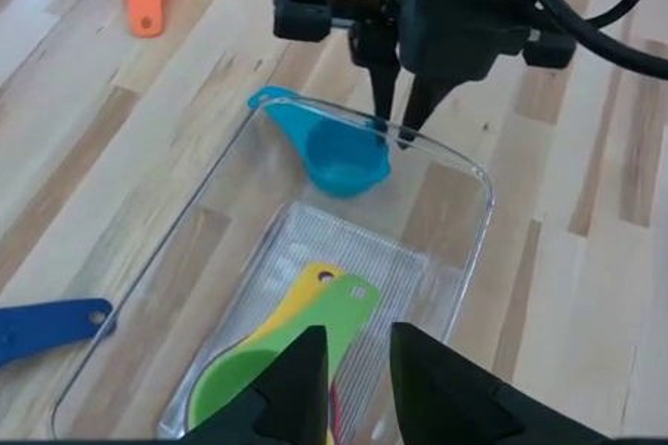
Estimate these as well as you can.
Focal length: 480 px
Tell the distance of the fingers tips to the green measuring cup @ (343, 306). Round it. 18 centimeters.
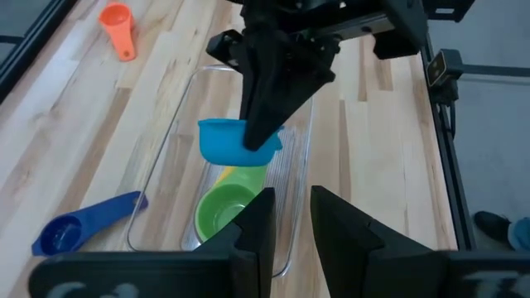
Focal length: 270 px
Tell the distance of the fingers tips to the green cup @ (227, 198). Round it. 23 centimeters.
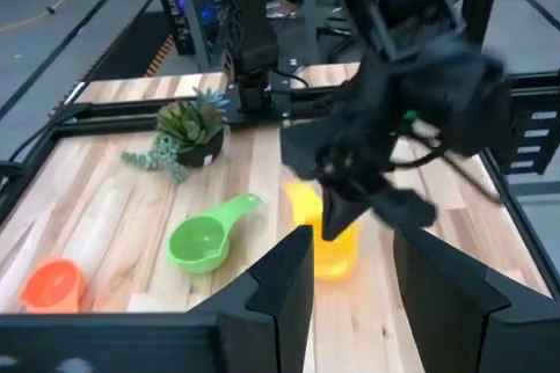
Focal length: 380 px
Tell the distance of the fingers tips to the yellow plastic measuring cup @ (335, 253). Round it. 35 centimeters.
